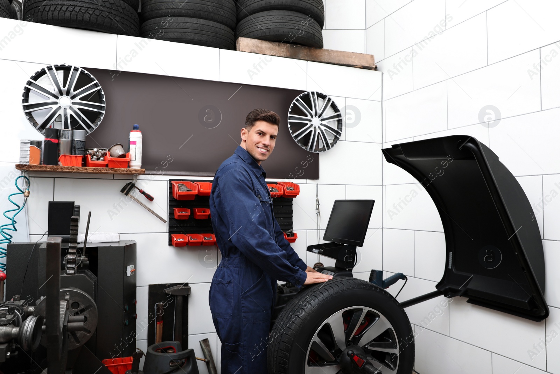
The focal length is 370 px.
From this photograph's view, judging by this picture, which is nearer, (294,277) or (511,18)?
(294,277)

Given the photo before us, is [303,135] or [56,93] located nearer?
[56,93]

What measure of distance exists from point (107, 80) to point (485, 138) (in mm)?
2684

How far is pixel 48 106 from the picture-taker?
2.54 m

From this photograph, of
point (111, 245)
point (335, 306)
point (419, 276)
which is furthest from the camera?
point (419, 276)

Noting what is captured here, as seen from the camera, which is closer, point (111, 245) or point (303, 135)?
point (111, 245)

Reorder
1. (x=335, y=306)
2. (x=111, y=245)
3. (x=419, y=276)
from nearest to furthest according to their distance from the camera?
(x=335, y=306)
(x=111, y=245)
(x=419, y=276)

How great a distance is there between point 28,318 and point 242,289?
914mm

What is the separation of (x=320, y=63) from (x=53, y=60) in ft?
6.85

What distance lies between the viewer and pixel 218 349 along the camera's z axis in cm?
288

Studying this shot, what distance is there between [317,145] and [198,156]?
3.40 feet

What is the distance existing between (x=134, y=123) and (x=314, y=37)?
5.48 ft

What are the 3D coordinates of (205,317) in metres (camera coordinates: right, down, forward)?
(-0.57, 1.00, 2.85)

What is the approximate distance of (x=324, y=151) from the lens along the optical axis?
3.28 meters

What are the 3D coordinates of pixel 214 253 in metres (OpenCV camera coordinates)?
(-0.51, 0.52, 2.91)

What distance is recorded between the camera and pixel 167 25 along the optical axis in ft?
9.59

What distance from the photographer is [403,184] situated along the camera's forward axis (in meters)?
3.18

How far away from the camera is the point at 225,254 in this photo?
2.01 meters

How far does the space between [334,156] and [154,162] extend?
152 centimetres

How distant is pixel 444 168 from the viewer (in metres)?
2.21

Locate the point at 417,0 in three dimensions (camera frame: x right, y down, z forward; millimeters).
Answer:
(1147, -1551, 3094)

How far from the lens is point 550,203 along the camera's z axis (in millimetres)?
2102

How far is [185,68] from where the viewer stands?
2.90 metres
